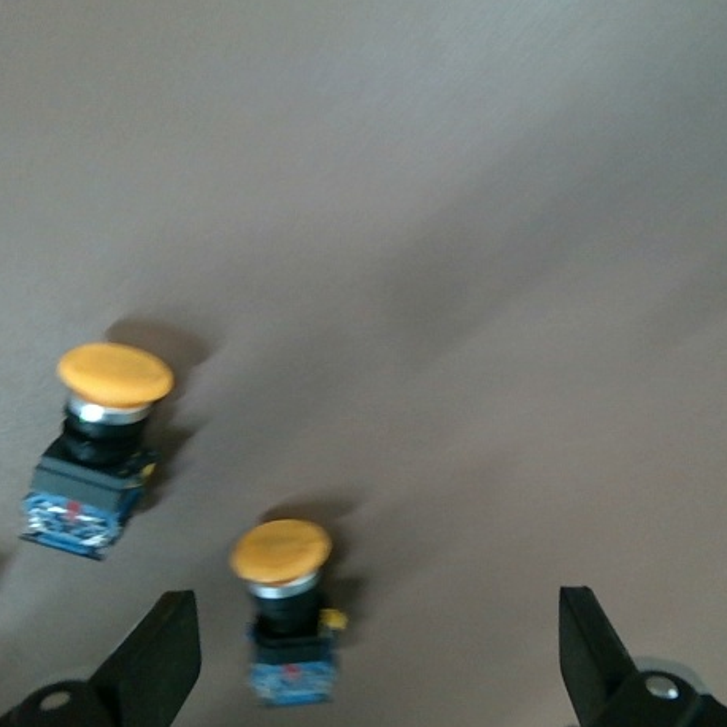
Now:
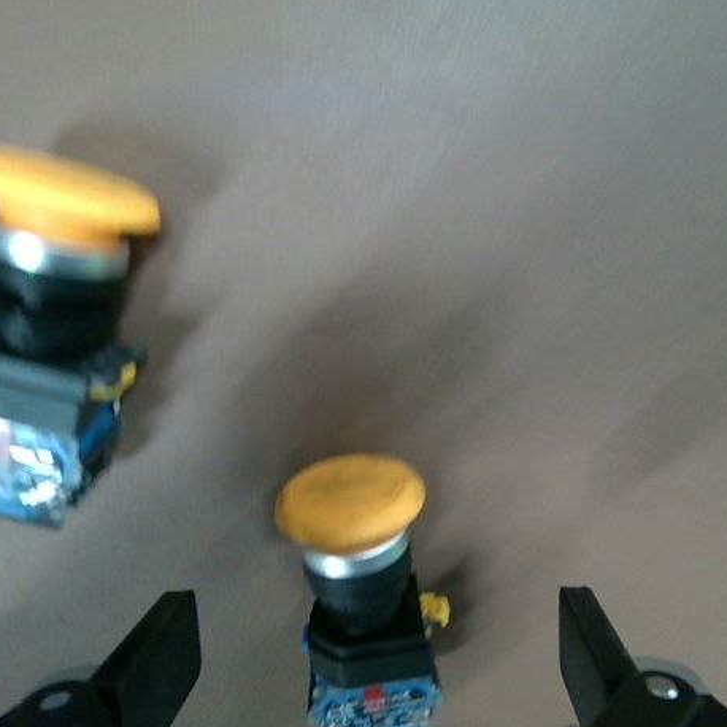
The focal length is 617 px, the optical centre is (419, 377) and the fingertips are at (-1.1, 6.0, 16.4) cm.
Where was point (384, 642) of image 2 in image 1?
[299, 638]
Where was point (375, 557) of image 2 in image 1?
[295, 587]
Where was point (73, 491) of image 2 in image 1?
[112, 538]
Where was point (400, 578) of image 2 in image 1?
[312, 599]
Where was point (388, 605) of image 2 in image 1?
[303, 615]
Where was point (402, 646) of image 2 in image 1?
[310, 641]
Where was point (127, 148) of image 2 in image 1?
[154, 335]
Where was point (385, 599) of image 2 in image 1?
[301, 612]
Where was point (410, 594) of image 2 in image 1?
[318, 609]
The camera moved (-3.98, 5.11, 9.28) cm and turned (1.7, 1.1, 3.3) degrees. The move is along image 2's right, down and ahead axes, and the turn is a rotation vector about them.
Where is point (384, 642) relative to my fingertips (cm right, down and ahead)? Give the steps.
Same point in image 1: (299, 638)
Lens distortion: small
With the camera's turn undone = (299, 638) rotated by (-1.7, -1.1, -3.3) degrees = (301, 668)
Disparity in x = 301 - 384 = -83 px
Pixels from centre = 301 - 419 = -118 px
Depth = (focal length * move right - pixels from centre * move ahead) / disparity = (617 * (-3.98) - (-118) * 9.28) / (-83) = (-2455.66 - (-1095.04)) / (-83) = -1360.62 / (-83) = 16.4 cm
Right of the camera = (x - centre x) * depth / focal length = (384 - 419) * 16.4 / 617 = -0.9 cm
Down from the camera = (y - centre y) * depth / focal length = (642 - 377) * 16.4 / 617 = 7.0 cm
From the fingertips = (right, down, depth) - fingertips = (-0.9, 7.0, 16.4) - (-1.1, 6.0, 16.4) = (0.2, 1.0, 0.0) cm
Would the fingertips close on that exact spot? maybe
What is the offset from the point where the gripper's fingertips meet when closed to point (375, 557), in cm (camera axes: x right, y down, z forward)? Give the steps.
Same point in image 1: (295, 587)
Lens distortion: small
With the camera's turn undone = (295, 587) rotated by (-1.7, -1.1, -3.3) degrees = (294, 616)
Disparity in x = 294 - 375 = -81 px
Pixels from centre = 294 - 419 = -125 px
Depth = (focal length * move right - pixels from centre * move ahead) / disparity = (617 * (-3.98) - (-125) * 9.28) / (-81) = (-2455.66 - (-1160)) / (-81) = -1295.66 / (-81) = 16.0 cm
Right of the camera = (x - centre x) * depth / focal length = (375 - 419) * 16.0 / 617 = -1.1 cm
Down from the camera = (y - centre y) * depth / focal length = (557 - 377) * 16.0 / 617 = 4.7 cm
From the fingertips = (right, down, depth) - fingertips = (-1.1, 4.7, 16.0) - (-1.1, 6.0, 16.4) = (0.0, -1.3, -0.4) cm
Would the fingertips close on that exact spot? maybe
